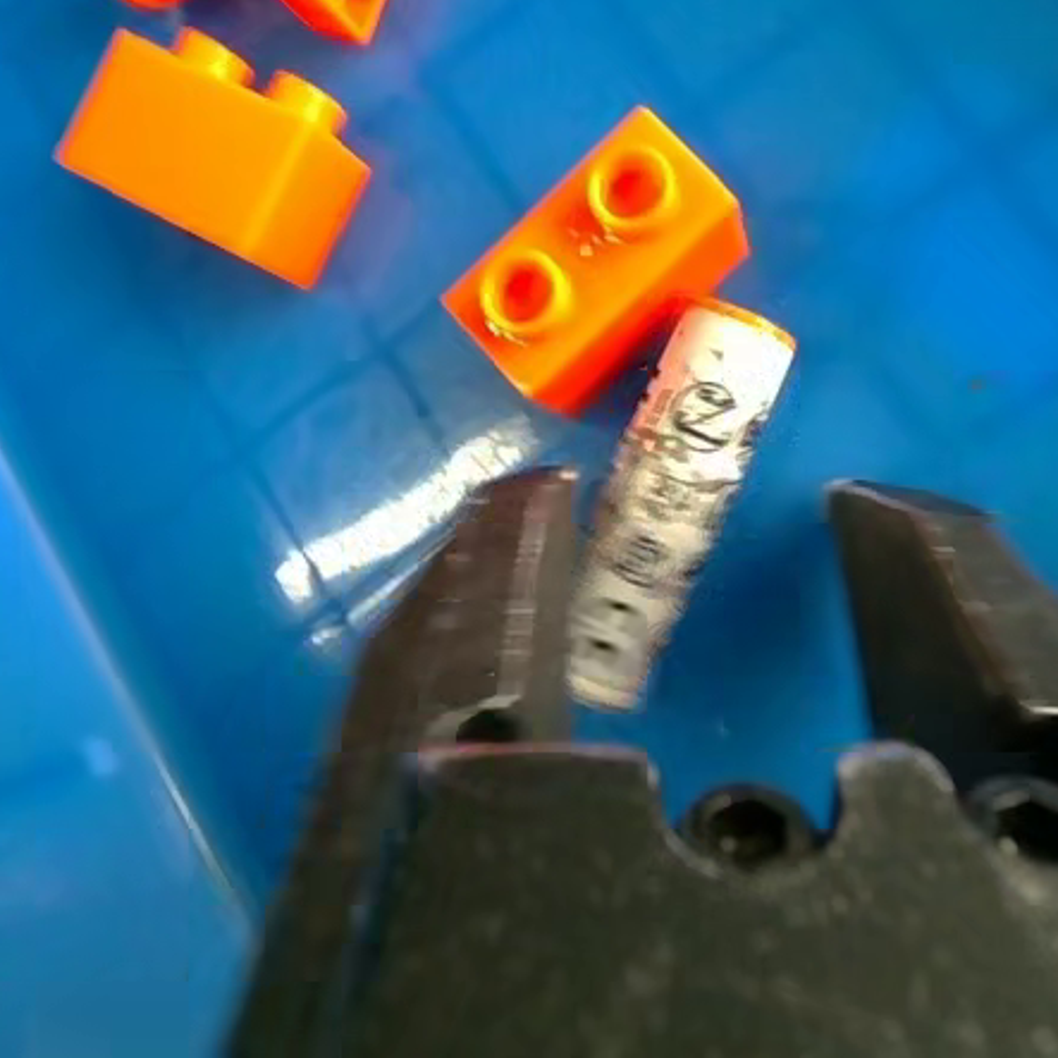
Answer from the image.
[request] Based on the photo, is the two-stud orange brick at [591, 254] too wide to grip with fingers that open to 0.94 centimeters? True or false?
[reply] True
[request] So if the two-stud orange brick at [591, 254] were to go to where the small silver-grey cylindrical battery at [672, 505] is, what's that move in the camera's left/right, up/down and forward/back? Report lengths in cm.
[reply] 0.9 centimeters right, 2.7 centimeters down, 0.4 centimeters forward
